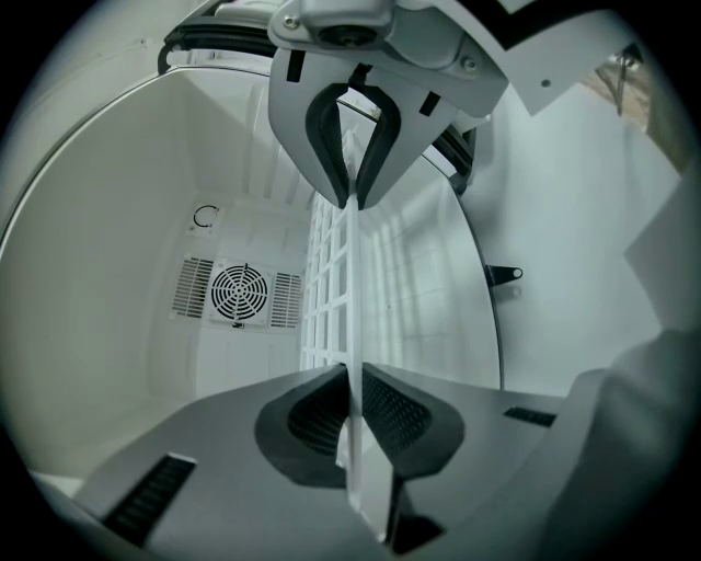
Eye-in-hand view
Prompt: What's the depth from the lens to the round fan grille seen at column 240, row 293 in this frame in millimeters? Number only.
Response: 215

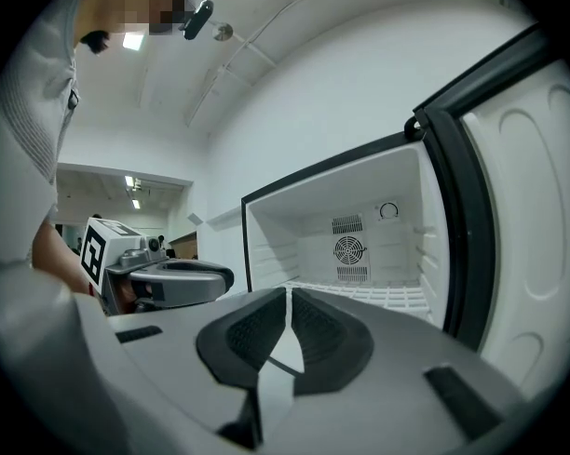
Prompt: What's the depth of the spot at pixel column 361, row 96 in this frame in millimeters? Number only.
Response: 620

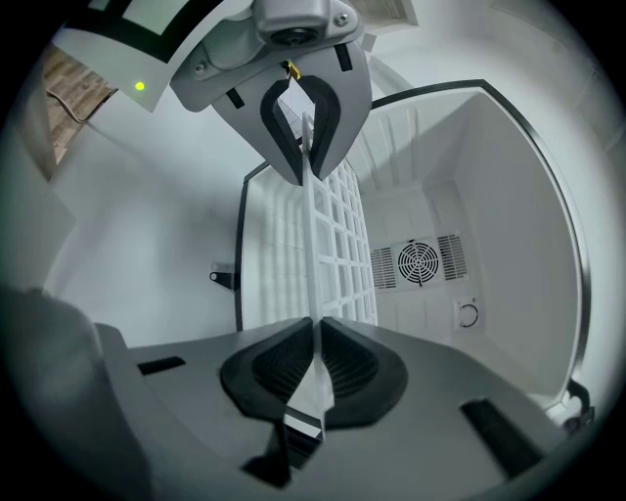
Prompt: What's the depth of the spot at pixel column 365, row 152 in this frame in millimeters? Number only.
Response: 217

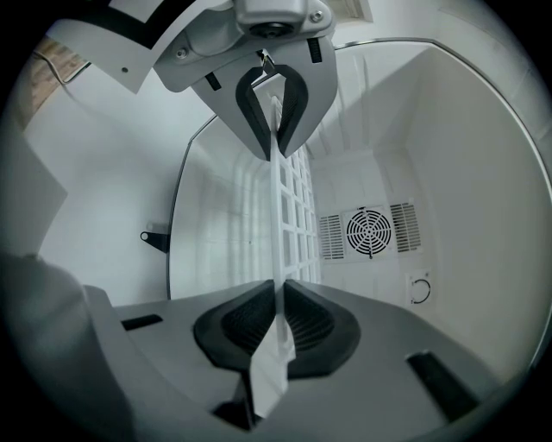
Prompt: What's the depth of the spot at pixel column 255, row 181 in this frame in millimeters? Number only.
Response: 332

